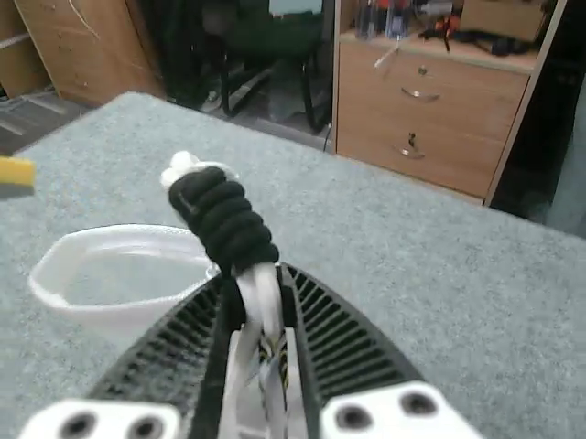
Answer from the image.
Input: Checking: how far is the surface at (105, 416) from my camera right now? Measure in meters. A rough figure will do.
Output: 0.07 meters.
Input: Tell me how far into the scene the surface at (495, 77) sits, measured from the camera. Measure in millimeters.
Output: Looks like 963 millimeters.
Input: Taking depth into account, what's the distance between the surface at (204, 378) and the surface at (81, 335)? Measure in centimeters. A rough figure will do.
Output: Looks like 34 centimeters.
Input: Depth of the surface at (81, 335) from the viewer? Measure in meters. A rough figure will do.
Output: 0.38 meters or so.
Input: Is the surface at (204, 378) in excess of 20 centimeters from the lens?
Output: no
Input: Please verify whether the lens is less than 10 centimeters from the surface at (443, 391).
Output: no
